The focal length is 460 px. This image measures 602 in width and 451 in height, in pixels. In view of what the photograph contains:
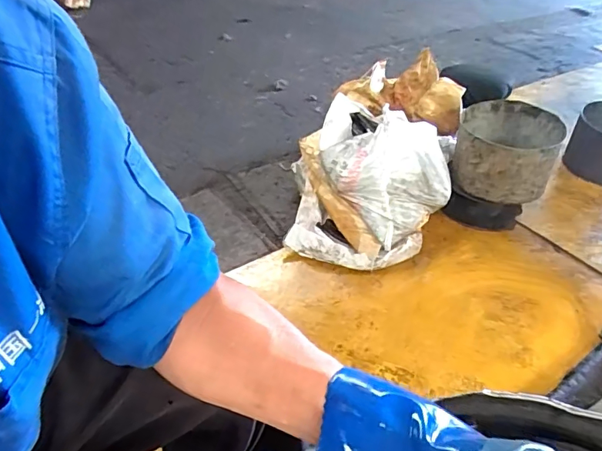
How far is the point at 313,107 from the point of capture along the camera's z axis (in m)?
1.854

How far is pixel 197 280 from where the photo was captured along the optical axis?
1.200 feet

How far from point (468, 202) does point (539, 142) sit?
260mm

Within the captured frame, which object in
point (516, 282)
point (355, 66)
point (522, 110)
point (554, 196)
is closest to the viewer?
point (516, 282)

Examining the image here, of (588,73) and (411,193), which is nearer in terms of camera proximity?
(411,193)

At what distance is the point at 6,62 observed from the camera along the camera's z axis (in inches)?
8.92

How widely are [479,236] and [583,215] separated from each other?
0.361 metres

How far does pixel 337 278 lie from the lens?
4.007 ft

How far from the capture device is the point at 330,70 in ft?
7.067

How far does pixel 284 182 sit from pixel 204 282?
1.138m

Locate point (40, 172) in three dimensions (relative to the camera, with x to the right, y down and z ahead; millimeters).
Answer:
(-142, -29, 253)

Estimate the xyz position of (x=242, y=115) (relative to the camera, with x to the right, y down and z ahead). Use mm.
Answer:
(-228, -425, 1802)

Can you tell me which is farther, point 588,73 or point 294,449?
point 588,73

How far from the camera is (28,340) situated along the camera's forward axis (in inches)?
11.26

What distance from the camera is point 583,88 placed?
2075mm

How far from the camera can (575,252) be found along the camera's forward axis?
1306 millimetres

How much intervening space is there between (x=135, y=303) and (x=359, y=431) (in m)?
0.191

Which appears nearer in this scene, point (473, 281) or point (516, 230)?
point (473, 281)

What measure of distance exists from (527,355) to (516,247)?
0.365 metres

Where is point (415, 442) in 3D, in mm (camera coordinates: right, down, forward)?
(82, 155, 330)

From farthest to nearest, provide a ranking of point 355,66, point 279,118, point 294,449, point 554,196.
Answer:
point 355,66 → point 279,118 → point 554,196 → point 294,449

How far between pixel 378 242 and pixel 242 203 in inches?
17.05

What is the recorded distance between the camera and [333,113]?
1.296 meters
